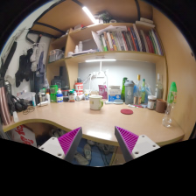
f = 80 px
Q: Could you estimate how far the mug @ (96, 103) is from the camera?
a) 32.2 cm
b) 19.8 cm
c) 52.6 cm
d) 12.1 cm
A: c)
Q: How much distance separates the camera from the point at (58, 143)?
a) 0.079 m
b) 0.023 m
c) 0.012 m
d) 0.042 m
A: a)
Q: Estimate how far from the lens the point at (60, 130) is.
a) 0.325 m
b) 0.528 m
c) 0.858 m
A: c)
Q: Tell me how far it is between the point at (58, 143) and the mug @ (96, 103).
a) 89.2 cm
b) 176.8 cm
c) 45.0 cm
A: c)
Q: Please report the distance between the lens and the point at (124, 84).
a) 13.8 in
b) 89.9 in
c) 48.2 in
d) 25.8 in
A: d)
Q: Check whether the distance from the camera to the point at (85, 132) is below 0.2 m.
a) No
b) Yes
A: a)
